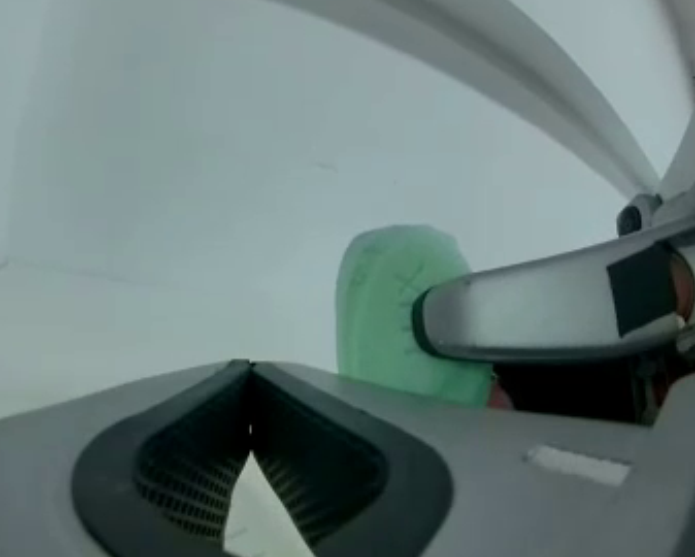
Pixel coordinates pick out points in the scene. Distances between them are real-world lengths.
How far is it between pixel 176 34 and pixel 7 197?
1.354 ft

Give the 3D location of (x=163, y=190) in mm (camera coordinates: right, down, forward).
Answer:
(-305, -143, 446)

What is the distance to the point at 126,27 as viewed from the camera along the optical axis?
1.017 ft

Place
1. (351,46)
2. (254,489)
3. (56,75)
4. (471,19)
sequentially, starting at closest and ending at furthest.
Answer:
(254,489) → (56,75) → (351,46) → (471,19)

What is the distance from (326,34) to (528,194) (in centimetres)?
80.2

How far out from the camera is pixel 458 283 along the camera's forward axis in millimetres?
96

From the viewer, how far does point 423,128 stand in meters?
0.677

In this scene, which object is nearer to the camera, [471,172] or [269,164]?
[269,164]

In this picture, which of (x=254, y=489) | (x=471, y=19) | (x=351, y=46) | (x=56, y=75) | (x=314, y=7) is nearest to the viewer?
(x=254, y=489)

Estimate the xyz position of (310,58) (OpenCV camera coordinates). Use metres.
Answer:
(-0.046, -0.406, 0.493)

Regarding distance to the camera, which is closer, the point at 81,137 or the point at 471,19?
the point at 81,137

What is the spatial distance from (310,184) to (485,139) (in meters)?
0.526

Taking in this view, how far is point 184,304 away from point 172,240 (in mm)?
118

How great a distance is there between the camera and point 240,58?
0.429 metres

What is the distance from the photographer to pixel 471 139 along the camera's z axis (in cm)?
76.5

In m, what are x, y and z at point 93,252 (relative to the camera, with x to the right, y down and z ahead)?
(-0.430, -0.027, 0.419)

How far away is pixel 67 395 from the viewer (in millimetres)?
221

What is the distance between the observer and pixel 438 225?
0.794m

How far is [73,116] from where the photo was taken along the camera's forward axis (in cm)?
32.0

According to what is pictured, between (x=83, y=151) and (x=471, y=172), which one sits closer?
(x=83, y=151)

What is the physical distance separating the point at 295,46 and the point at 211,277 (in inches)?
18.49

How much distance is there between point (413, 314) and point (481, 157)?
0.840 metres

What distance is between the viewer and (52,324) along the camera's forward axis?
0.284m
